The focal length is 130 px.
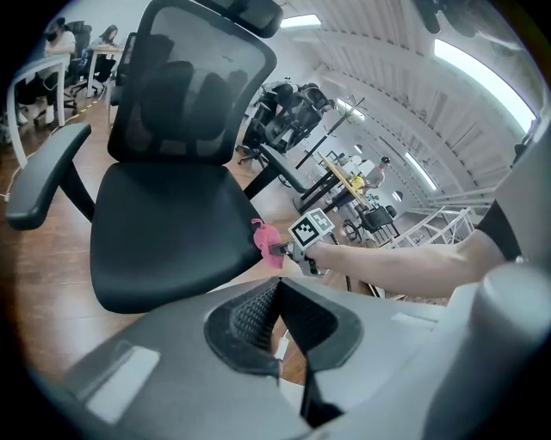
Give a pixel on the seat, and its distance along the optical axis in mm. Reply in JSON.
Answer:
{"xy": [164, 231], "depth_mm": 252}

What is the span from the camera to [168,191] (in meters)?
0.315

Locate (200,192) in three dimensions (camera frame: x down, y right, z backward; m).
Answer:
(-0.085, -0.253, -0.384)

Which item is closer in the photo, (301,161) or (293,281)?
(293,281)

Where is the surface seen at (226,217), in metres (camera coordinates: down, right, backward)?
(0.000, -0.160, -0.392)

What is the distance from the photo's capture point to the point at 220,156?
491 millimetres

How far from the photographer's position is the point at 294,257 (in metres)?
0.321

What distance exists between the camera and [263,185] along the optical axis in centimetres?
47.5

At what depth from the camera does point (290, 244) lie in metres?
0.332

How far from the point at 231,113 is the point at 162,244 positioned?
1.558 feet

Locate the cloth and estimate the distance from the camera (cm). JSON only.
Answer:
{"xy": [261, 241], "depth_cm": 39.7}

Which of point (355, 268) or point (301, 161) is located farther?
point (301, 161)

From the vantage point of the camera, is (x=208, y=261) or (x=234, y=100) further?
(x=234, y=100)

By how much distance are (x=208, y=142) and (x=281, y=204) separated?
4.136ft

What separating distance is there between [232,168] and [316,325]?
1.590 metres

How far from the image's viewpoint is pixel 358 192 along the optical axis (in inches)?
57.53

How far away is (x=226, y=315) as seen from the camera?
0.056 m

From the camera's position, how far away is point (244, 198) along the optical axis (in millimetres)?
485

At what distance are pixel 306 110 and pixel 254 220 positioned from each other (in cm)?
139.8
